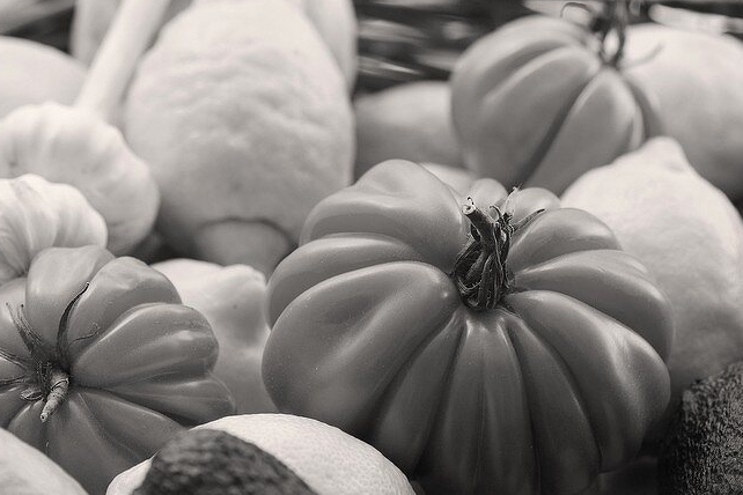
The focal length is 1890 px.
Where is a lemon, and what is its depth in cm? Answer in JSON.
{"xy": [344, 493], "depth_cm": 45.7}
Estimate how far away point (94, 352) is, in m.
0.493
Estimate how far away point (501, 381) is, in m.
0.482
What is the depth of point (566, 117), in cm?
60.6
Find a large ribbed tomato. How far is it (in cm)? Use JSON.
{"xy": [469, 337], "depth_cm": 48.5}
